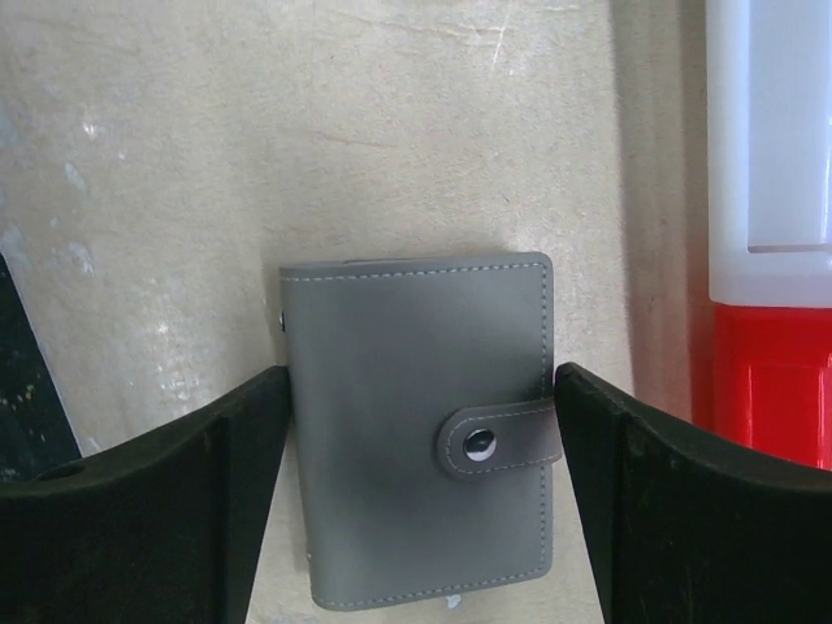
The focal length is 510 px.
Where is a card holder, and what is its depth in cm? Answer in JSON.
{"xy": [404, 325], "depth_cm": 13.5}
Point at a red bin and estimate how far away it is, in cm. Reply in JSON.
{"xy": [780, 390], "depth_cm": 14.2}
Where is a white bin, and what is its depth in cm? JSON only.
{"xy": [780, 129], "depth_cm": 12.7}
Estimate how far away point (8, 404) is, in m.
0.144
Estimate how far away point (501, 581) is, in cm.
15.3
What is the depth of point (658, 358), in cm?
17.9
